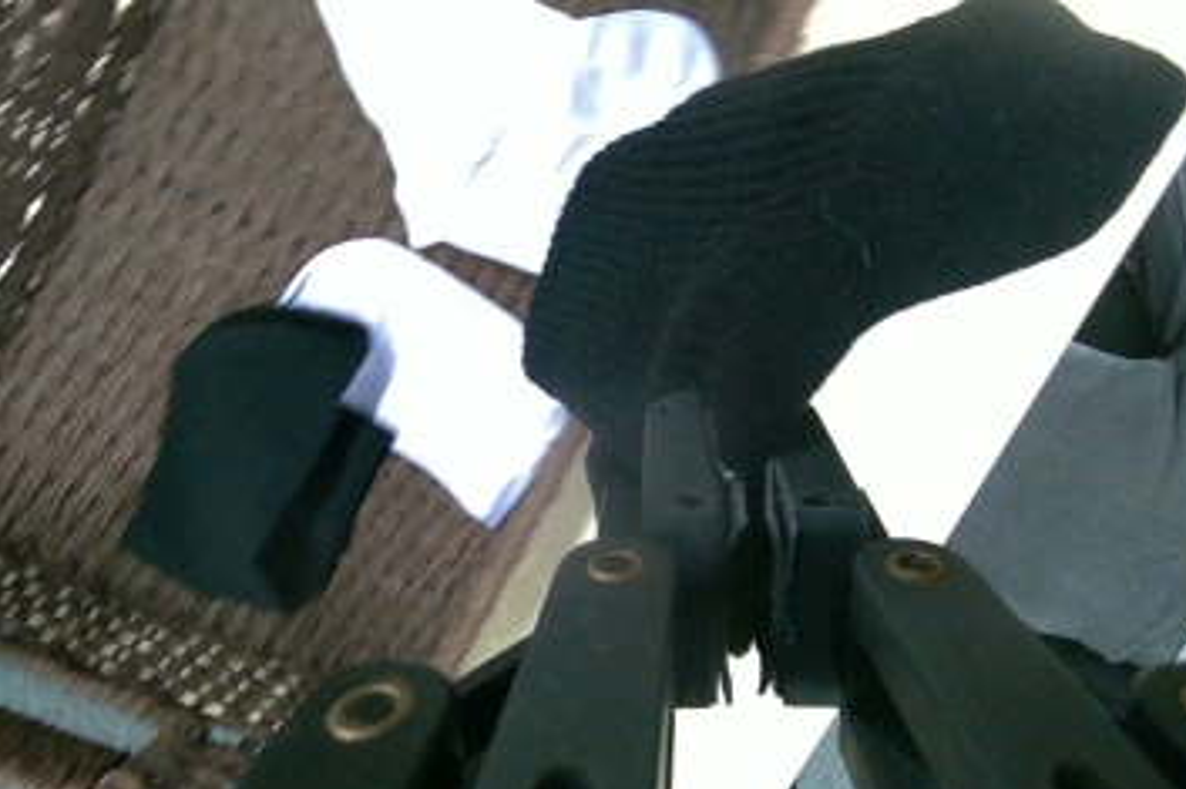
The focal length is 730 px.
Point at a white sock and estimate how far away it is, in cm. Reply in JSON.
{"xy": [475, 424], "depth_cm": 33.5}
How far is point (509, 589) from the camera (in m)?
0.354
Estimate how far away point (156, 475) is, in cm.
32.1
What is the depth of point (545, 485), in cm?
33.8
